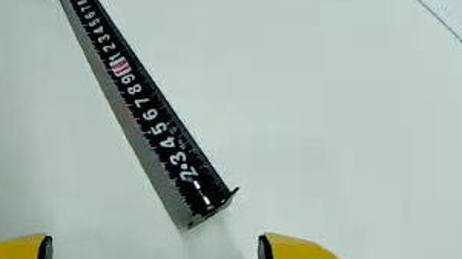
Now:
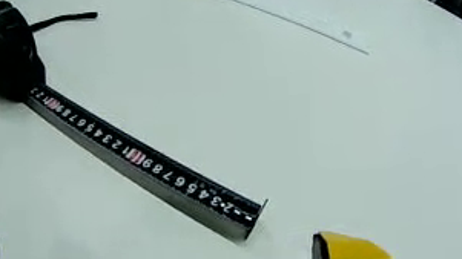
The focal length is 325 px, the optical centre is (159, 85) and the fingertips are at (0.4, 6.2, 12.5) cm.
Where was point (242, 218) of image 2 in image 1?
[198, 199]
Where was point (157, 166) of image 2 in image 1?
[136, 85]
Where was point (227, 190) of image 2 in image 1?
[199, 151]
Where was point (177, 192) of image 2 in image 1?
[137, 127]
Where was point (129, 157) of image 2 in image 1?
[113, 65]
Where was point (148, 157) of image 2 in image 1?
[132, 71]
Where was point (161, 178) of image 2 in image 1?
[131, 103]
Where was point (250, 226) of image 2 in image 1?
[205, 215]
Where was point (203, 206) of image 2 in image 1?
[157, 156]
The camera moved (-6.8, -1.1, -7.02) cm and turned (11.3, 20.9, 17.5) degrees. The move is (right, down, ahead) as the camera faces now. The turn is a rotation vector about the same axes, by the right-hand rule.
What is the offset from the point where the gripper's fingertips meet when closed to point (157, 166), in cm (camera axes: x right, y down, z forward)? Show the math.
Match in image 1: (136, 85)
Lens distortion: small
Without the rotation = (136, 85) rotated by (-11.3, -20.9, -17.5) degrees = (19, 181)
Disparity in x = 19 - 157 = -138 px
Pixels from centre = 19 - 159 = -140 px
Depth = (focal length · move right - pixels from centre · move ahead) / disparity = (325 · (-6.8) - (-140) · (-7.02)) / (-138) = (-2210 - 982.8) / (-138) = -3192.8 / (-138) = 23.1 cm
Right of the camera ≈ -0.2 cm
Down from the camera ≈ 5.9 cm
Offset = (right, down, depth) - fingertips = (-0.2, 5.9, 23.1) - (0.4, 6.2, 12.5) = (-0.6, -0.3, 10.6) cm
Between the fingers? no
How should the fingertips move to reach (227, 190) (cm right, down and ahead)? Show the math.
Match in image 1: (199, 151)
Lens distortion: small
Without the rotation = (199, 151) rotated by (-11.3, -20.9, -17.5) degrees = (109, 225)
Disparity in x = 109 - 227 = -118 px
Pixels from centre = 109 - 159 = -50 px
Depth = (focal length · move right - pixels from centre · move ahead) / disparity = (325 · (-6.8) - (-50) · (-7.02)) / (-118) = (-2210 - 351) / (-118) = -2561 / (-118) = 21.7 cm
Right of the camera ≈ 4.8 cm
Down from the camera ≈ 7.4 cm
Offset = (right, down, depth) - fingertips = (4.8, 7.4, 21.7) - (0.4, 6.2, 12.5) = (4.4, 1.2, 9.2) cm
Between the fingers? no
